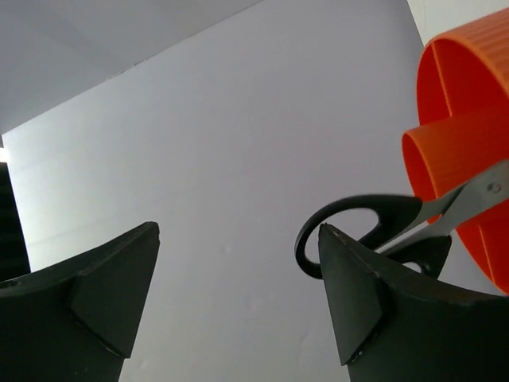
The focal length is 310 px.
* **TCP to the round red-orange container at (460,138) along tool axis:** 3.7 centimetres
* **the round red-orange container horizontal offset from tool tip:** right: 11.0 centimetres
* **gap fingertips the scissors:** 8.5 centimetres
